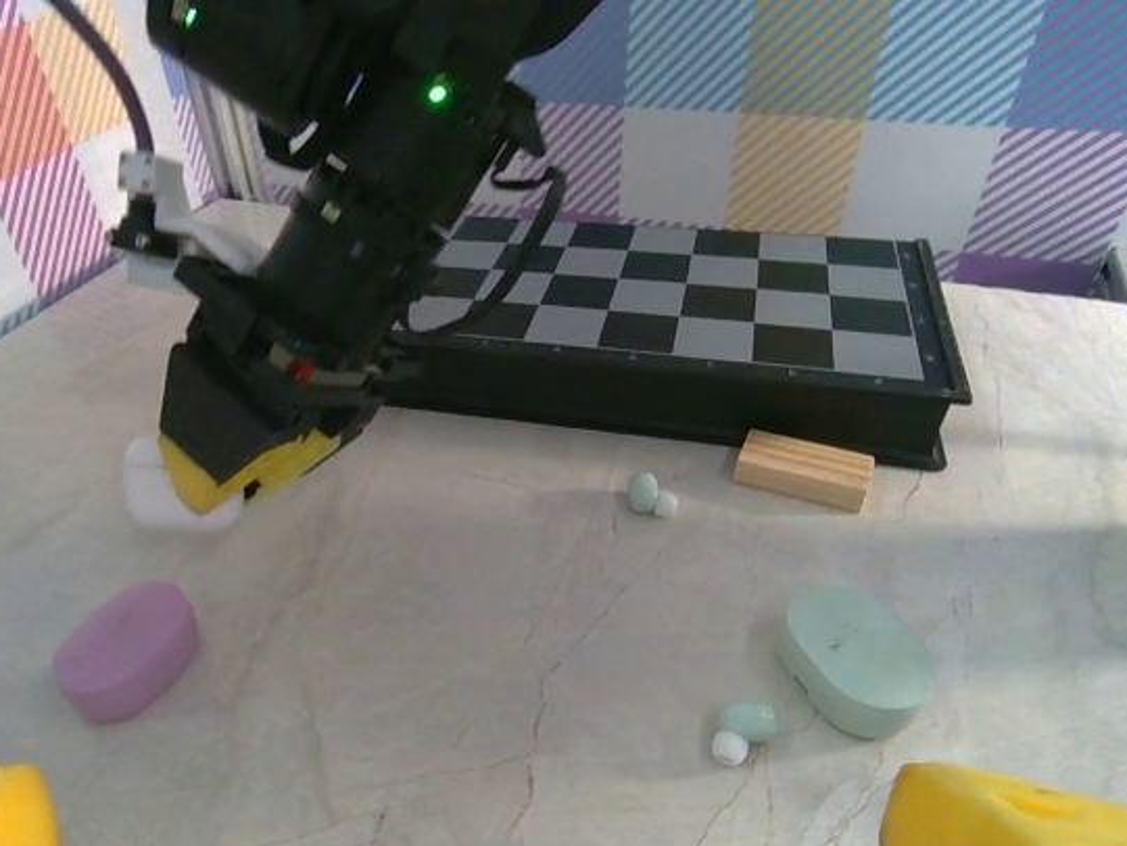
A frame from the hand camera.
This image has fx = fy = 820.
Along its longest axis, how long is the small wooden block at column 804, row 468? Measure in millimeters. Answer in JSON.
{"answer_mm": 61}

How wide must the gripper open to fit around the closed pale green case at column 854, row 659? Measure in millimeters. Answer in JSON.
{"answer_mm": 57}

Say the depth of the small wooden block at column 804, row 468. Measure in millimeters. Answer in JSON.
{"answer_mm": 389}

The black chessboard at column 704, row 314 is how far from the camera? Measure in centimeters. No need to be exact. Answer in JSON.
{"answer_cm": 45}

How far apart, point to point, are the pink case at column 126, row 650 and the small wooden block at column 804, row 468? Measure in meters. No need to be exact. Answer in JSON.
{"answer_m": 0.31}

